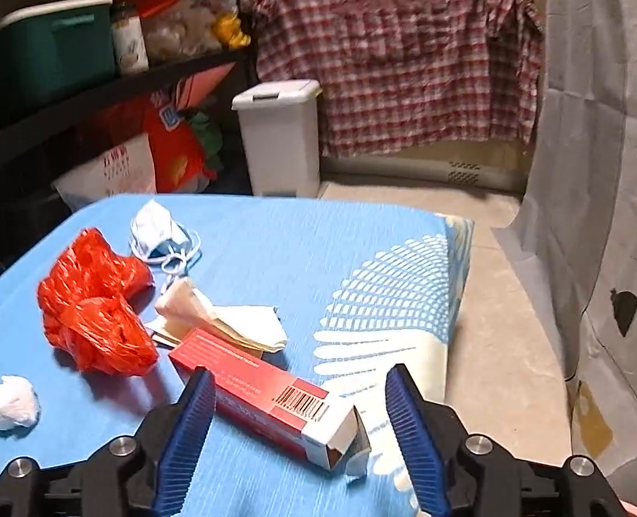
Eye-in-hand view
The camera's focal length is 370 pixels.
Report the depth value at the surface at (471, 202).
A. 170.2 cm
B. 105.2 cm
B
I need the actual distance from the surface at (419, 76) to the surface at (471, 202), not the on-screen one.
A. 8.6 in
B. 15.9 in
B
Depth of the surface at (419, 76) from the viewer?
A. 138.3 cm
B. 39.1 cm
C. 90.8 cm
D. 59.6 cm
C
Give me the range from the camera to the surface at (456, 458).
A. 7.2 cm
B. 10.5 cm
A
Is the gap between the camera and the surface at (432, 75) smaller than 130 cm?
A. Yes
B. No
A
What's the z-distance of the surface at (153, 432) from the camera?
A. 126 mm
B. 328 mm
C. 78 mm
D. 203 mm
C
